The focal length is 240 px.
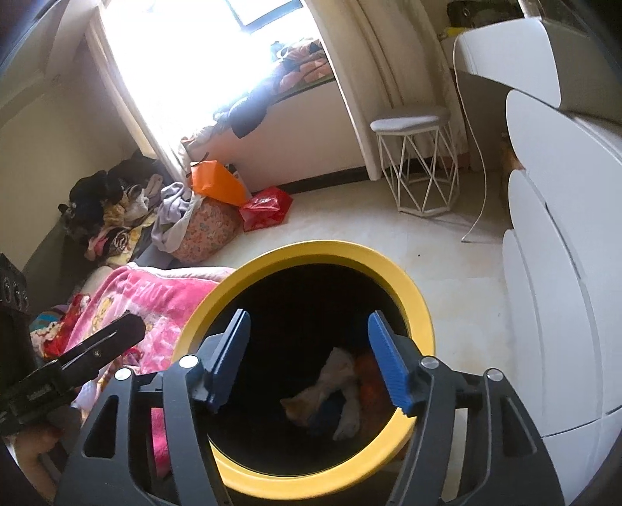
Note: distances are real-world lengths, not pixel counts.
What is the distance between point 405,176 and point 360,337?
1.10 meters

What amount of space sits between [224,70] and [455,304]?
205.3cm

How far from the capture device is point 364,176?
1.40 m

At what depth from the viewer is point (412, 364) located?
0.08 meters

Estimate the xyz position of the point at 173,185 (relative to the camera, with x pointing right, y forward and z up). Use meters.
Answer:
(-0.953, 1.435, 0.492)

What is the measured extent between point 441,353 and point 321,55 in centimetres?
139.3

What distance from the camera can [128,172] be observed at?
4.728 feet

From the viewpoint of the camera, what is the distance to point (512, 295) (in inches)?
19.40

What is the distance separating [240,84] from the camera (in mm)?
1212

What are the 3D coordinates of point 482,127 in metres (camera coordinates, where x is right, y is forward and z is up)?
(0.845, 0.811, 0.625)

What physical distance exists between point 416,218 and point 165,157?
1.82 metres

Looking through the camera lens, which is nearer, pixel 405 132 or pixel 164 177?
pixel 405 132

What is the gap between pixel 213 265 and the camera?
1458mm

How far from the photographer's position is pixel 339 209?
1.31 metres

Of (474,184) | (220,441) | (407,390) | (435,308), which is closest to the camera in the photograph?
(407,390)

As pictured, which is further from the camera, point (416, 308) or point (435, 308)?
point (435, 308)

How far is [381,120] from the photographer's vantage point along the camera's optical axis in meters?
0.83
